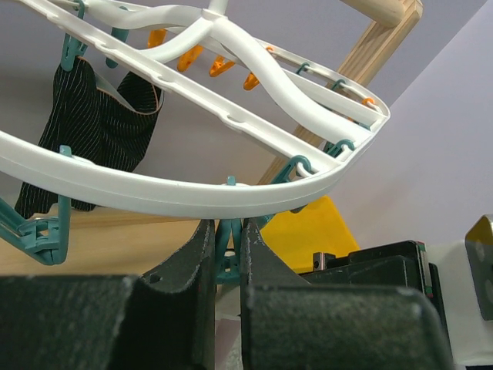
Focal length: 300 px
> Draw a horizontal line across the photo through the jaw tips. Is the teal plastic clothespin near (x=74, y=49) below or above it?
Above.
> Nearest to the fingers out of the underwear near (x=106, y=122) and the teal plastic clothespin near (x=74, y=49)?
The teal plastic clothespin.
